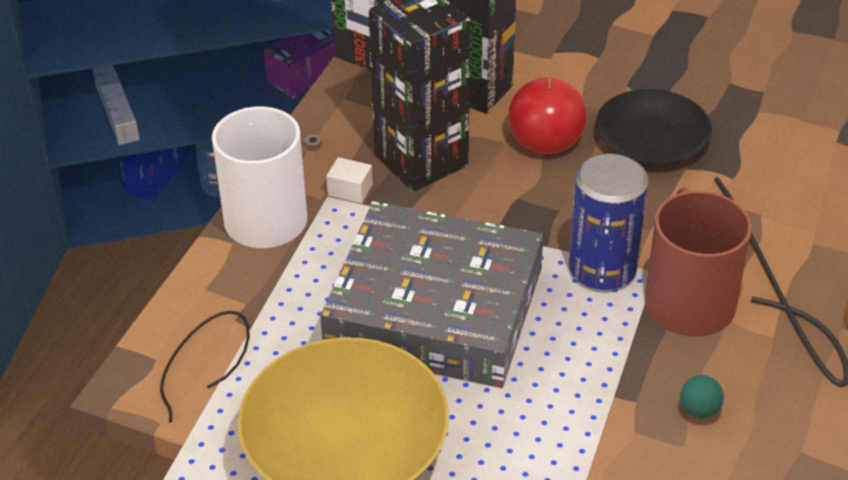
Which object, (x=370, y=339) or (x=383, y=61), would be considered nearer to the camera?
(x=370, y=339)

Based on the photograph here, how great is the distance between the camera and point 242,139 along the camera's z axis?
4.894 feet

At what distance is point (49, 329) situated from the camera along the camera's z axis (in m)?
2.660

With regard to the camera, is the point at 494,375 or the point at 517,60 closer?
the point at 494,375

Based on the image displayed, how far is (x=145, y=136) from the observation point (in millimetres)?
2716

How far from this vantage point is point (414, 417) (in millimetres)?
1314

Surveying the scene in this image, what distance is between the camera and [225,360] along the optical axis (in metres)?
1.386

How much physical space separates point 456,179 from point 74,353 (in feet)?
4.142

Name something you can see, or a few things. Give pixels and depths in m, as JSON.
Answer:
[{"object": "mug", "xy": [692, 278], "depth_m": 1.349}]

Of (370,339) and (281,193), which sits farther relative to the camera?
(281,193)

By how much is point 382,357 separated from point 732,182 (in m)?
0.445

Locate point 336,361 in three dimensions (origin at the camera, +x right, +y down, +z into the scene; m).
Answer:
(-0.078, 0.108, 1.342)

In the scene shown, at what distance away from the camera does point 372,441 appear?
1311 mm

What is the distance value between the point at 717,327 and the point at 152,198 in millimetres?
1690

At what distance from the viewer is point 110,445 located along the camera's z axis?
8.113 ft

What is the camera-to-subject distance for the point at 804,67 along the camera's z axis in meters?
1.690

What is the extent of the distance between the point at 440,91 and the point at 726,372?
15.21 inches

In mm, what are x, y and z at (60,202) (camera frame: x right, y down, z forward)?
(-676, -70, 2813)
